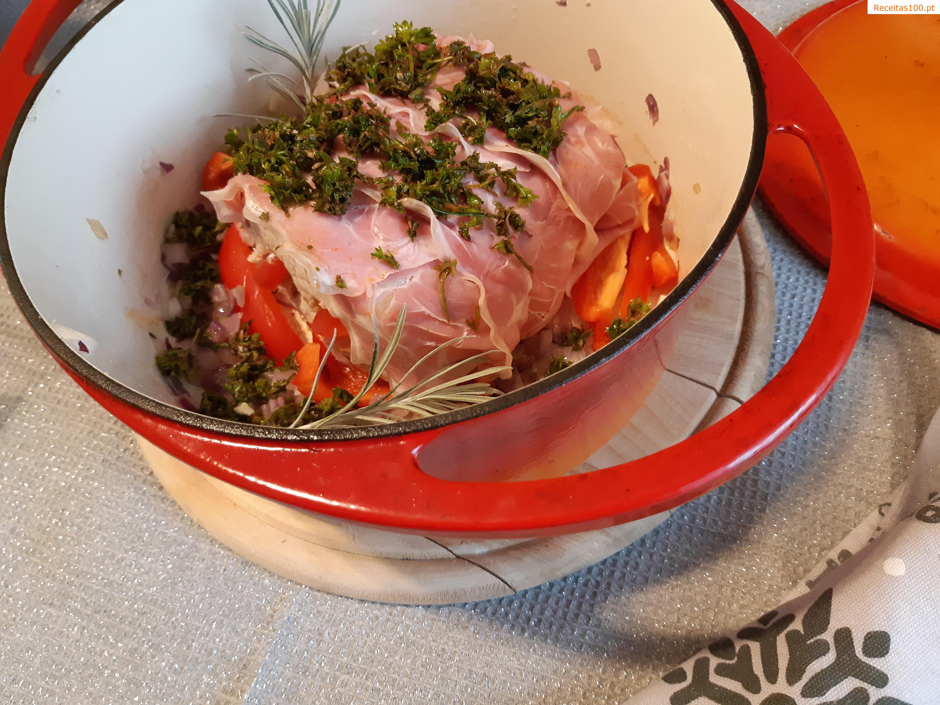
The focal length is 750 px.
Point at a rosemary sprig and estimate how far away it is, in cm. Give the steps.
Position in the image: (415, 393)
Edge pixels: (300, 427), (510, 368)
Size in the image = √((510 - 300)² + (427 - 368)²) = 218 px
True size ≈ 7.2 cm
Distance from the camera = focal length × true size / size in the image = 750 × 7.2 / 218 = 24.8 cm
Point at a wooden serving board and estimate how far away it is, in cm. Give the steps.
Position in the image: (509, 564)
Edge pixels: (279, 573), (768, 353)
Size in the image = √((768 - 279)² + (573 - 353)²) = 536 px
True size ≈ 20.9 cm
Distance from the camera = focal length × true size / size in the image = 750 × 20.9 / 536 = 29.2 cm
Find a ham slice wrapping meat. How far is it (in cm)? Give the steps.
Position in the image: (478, 270)
Edge pixels: (248, 243), (635, 206)
Size in the image = √((635 - 248)² + (243 - 206)²) = 389 px
True size ≈ 15.2 cm
Distance from the camera = focal length × true size / size in the image = 750 × 15.2 / 389 = 29.3 cm
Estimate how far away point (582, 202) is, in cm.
30.6
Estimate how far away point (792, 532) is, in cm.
29.7
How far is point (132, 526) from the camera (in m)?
0.309
